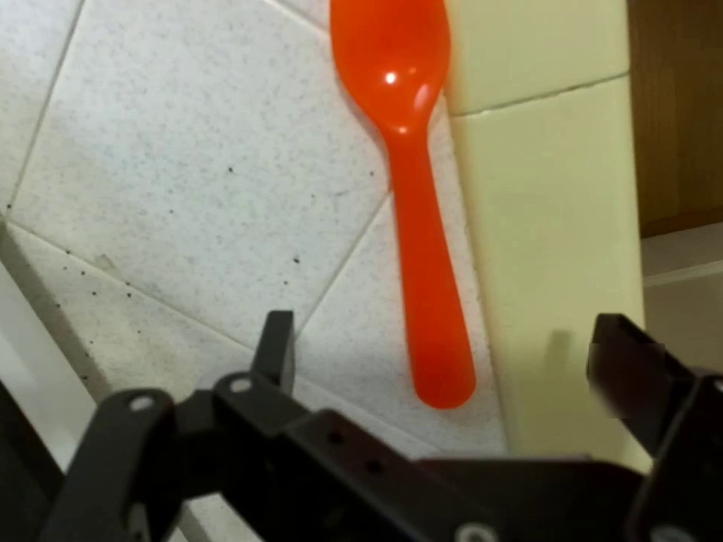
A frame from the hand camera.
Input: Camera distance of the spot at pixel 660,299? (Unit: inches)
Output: 37.5 in.
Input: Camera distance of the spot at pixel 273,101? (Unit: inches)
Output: 6.7 in.
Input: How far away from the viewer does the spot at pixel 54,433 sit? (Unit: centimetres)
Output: 16.8 cm.
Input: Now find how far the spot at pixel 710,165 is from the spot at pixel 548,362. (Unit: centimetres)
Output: 108.9 cm.
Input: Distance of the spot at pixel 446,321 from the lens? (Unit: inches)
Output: 7.7 in.
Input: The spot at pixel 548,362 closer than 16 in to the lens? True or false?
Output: True.
